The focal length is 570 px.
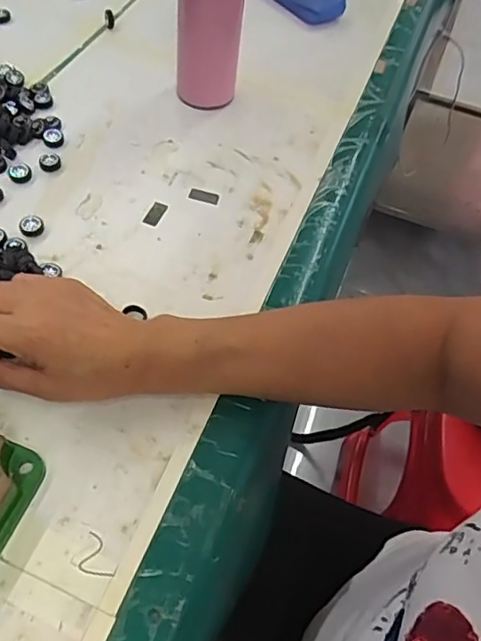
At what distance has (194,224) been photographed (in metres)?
0.513

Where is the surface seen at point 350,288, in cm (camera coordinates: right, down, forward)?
(31.3, -9.0, 162.5)

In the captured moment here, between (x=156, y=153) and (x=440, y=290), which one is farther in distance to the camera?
(x=440, y=290)

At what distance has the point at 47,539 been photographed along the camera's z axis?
0.353 m

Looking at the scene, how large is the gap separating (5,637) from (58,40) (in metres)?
0.640

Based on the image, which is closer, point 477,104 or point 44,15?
point 44,15

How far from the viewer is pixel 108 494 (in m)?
0.372

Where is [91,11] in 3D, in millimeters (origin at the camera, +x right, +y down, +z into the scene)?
(-186, -388, 690)

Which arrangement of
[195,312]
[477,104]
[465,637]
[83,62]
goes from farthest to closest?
[477,104] → [83,62] → [195,312] → [465,637]

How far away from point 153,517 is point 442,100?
3.869 ft

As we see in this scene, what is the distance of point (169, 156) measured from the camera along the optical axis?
0.553 m

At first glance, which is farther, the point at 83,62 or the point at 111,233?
the point at 83,62

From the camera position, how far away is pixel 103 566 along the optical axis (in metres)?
0.349

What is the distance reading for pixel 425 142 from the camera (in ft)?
4.712

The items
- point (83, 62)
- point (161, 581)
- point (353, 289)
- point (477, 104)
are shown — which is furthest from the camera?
point (353, 289)

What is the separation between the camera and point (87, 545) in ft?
1.161

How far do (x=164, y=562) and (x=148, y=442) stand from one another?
0.077 m

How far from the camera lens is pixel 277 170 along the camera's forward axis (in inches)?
22.07

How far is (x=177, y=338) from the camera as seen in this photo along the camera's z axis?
0.393m

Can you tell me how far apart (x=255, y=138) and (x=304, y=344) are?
284 millimetres

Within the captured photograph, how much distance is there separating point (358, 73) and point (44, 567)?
1.994 ft

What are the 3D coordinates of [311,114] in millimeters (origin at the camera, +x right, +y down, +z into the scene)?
(76, -223, 611)

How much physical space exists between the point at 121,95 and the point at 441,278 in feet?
4.148
